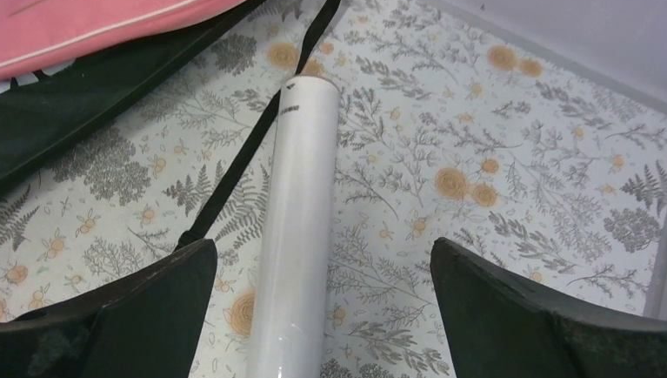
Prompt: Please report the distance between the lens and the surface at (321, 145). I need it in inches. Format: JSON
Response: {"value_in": 15.1}

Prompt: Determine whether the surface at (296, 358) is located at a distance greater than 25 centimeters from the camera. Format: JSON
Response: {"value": true}

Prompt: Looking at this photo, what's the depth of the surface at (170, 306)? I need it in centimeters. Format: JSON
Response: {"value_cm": 10.4}

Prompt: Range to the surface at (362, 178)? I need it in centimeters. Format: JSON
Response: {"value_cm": 43.4}

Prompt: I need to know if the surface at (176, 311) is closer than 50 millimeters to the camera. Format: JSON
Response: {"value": false}

